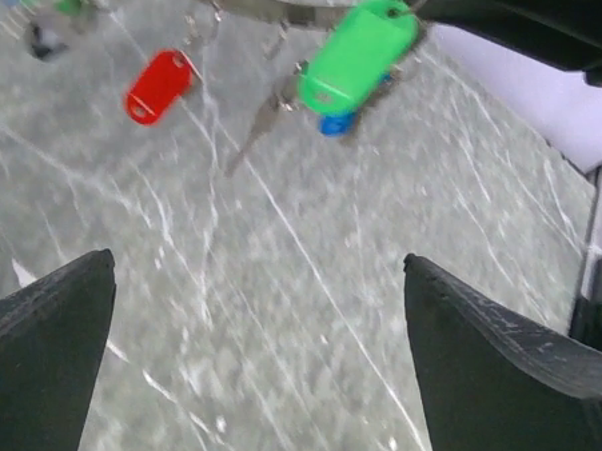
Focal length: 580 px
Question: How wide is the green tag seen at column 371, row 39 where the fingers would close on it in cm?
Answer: 2.1 cm.

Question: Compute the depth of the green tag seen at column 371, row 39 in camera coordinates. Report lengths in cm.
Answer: 17.7 cm.

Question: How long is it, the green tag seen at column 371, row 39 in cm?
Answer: 4.7 cm.

